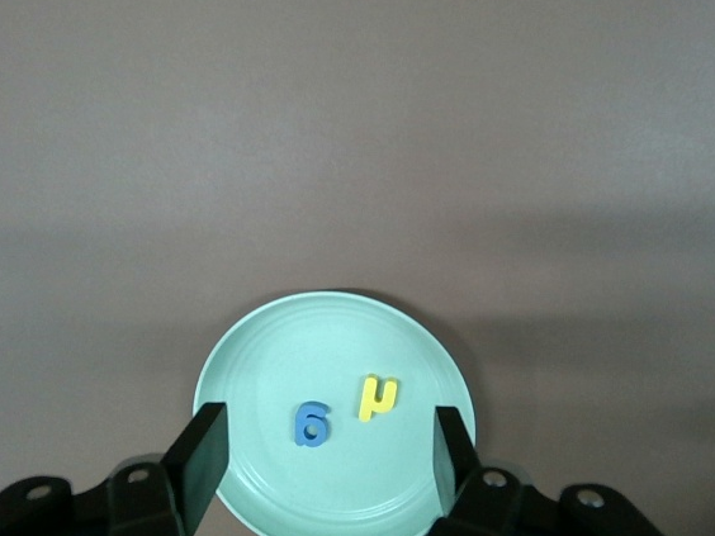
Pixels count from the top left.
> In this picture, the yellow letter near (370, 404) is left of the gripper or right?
From what I can see, right.
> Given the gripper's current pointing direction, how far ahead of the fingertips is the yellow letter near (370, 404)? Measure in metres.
About 0.18 m along the axis.
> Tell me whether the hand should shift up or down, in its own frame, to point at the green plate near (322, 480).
Go down.
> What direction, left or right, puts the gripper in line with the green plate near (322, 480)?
Should be left.
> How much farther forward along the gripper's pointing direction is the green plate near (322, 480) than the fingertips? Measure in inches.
It's 8 in.
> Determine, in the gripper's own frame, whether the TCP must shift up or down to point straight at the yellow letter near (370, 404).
Shift down.
